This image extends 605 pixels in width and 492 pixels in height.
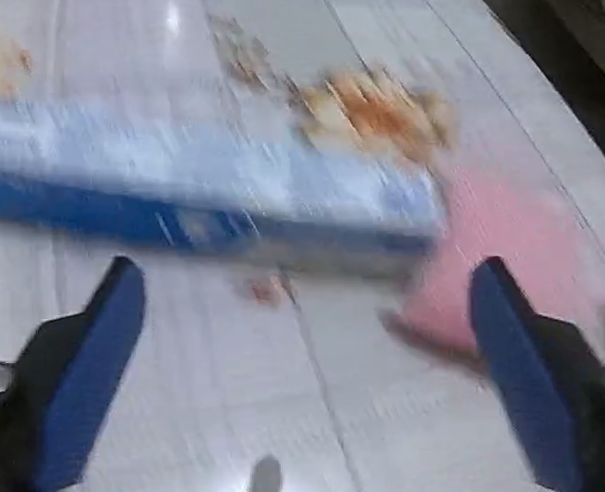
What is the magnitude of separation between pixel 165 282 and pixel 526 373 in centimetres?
17.4

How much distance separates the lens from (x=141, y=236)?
0.759 ft

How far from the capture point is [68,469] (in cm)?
7.4

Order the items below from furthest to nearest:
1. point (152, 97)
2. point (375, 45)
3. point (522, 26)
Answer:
point (522, 26), point (375, 45), point (152, 97)

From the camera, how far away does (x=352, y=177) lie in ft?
0.762

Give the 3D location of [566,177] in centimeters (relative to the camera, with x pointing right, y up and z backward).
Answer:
(17.4, 3.9, -34.3)

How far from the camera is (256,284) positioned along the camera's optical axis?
245 millimetres

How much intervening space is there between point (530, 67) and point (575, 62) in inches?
33.48

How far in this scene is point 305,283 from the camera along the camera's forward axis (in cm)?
25.2

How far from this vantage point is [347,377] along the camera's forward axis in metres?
0.231

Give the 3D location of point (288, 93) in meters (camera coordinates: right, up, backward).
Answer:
(-0.008, 0.089, -0.322)

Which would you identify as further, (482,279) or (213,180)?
(213,180)

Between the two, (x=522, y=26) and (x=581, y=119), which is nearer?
(x=522, y=26)

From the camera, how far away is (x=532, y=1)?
0.953 meters

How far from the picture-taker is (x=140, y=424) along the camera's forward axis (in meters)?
0.198

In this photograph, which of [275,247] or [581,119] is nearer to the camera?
[275,247]

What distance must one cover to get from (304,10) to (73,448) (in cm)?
36.7

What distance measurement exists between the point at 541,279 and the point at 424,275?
59 millimetres

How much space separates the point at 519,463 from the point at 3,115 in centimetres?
26.2

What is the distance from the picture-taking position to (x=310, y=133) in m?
0.308

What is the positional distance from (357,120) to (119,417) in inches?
8.39

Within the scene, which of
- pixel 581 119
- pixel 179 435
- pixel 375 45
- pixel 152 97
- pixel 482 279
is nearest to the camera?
pixel 482 279

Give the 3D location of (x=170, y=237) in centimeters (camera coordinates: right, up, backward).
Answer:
(-5.5, 0.2, -23.2)
